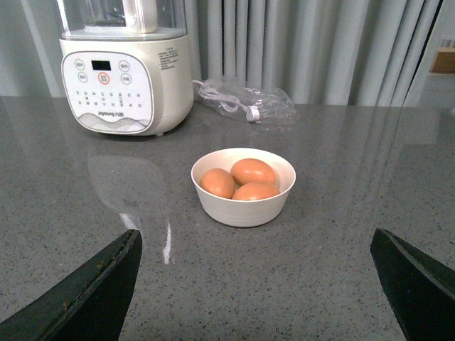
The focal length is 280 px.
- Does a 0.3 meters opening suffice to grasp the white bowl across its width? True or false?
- True
